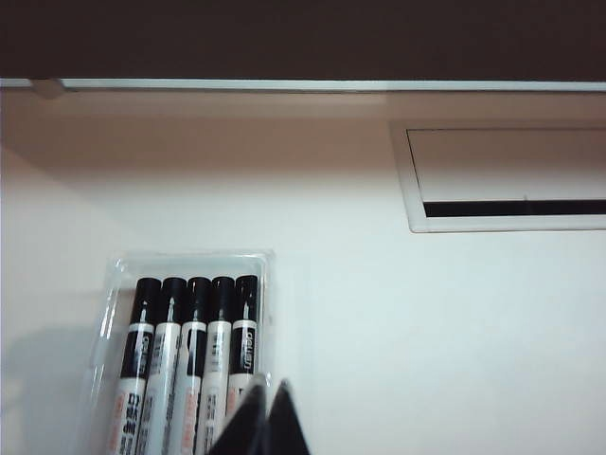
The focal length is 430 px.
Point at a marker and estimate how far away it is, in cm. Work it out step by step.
Location: (135, 360)
Endpoints: (122, 365), (147, 369)
Size in pixels = √((147 − 122)² + (369 − 365)²) = 25 px
Physical size ≈ 1.5 cm
Distance from the camera = focal length × physical size ÷ size in pixels = 430 × 1.5 ÷ 25 = 25.8 cm
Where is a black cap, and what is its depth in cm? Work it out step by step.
Location: (148, 286)
Endpoints: (142, 322), (149, 277)
Size in pixels = √((149 − 142)² + (322 − 277)²) = 46 px
Physical size ≈ 2.9 cm
Distance from the camera = focal length × physical size ÷ size in pixels = 430 × 2.9 ÷ 46 = 27.1 cm
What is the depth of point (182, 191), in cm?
33.8
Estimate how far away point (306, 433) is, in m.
0.255
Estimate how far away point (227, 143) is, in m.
0.366
